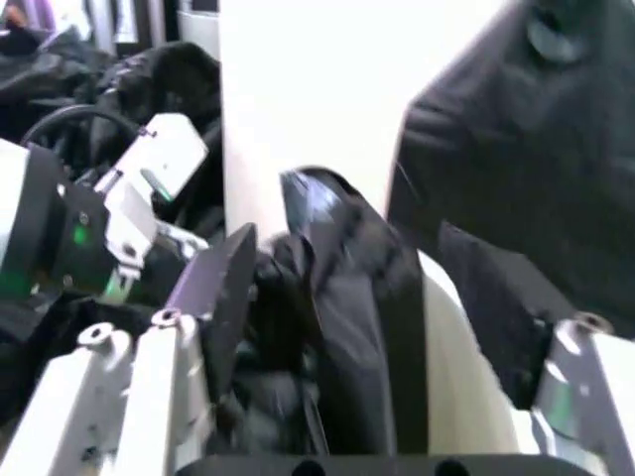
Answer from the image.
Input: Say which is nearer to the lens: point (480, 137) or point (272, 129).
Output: point (480, 137)
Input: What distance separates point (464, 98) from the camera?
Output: about 39.6 cm
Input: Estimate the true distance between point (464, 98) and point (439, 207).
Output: about 10.8 cm
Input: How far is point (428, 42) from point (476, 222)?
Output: about 19.0 cm
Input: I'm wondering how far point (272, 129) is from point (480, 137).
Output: about 39.4 cm
